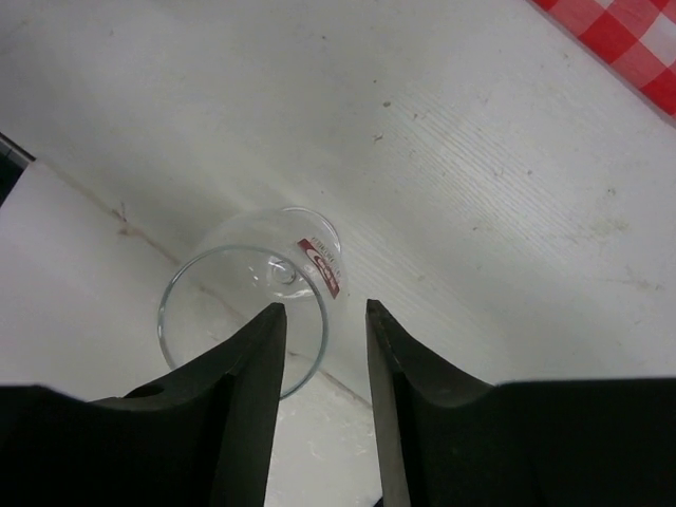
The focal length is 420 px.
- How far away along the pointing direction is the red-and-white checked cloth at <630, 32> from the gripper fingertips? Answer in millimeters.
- About 240 millimeters.
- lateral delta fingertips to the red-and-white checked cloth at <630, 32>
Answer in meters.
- 0.220 meters to the right.
